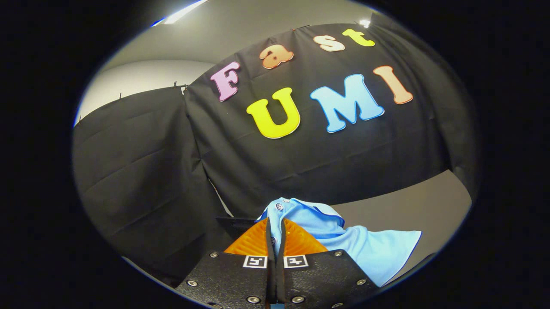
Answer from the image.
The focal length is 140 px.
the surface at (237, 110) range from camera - 91.5 cm.
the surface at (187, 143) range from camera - 91.5 cm.
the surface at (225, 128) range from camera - 93.2 cm.
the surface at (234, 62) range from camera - 82.7 cm.
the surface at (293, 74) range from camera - 75.2 cm.
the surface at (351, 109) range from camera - 68.2 cm.
